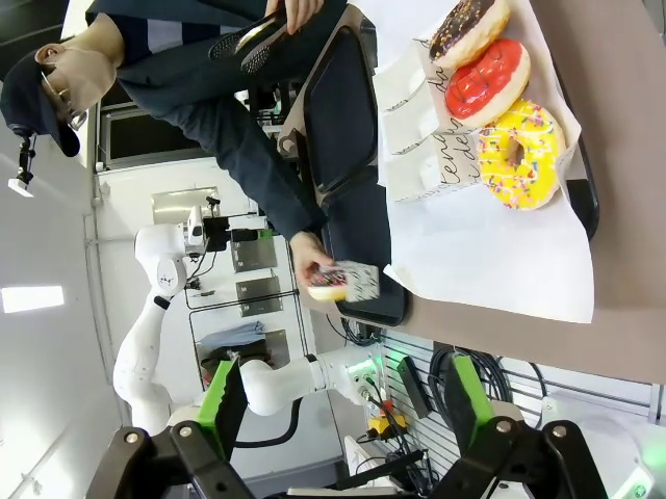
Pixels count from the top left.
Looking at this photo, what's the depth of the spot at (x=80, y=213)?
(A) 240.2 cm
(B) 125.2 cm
(A) 240.2 cm
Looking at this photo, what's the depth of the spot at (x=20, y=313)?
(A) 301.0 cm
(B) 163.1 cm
(B) 163.1 cm
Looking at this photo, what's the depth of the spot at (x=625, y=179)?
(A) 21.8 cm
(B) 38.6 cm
(A) 21.8 cm
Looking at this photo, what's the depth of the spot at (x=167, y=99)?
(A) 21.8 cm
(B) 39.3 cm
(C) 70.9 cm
(C) 70.9 cm
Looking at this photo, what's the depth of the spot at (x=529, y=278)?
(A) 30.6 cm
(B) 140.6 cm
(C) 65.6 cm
(A) 30.6 cm
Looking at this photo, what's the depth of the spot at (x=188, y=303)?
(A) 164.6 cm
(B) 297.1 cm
(B) 297.1 cm
